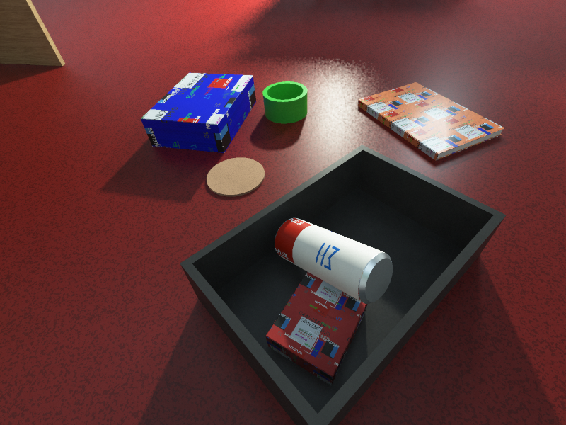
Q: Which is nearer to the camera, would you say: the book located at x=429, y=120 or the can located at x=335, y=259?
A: the can
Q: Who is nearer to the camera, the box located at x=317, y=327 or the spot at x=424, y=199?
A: the box located at x=317, y=327
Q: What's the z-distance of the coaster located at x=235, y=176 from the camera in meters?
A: 0.533 m
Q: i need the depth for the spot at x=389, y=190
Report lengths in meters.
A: 0.447 m
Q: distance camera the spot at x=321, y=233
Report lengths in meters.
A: 0.340 m
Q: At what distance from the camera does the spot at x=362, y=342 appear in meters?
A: 0.329 m
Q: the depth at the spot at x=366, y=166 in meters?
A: 0.457 m
